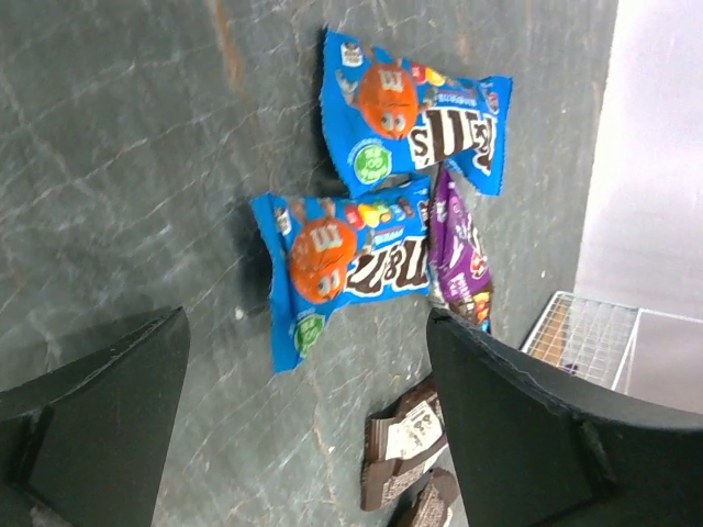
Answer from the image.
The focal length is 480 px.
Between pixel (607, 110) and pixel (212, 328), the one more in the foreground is pixel (212, 328).
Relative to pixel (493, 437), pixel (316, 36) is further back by 3.2 inches.
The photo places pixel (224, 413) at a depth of 6.9 inches.
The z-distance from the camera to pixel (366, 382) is 10.1 inches.
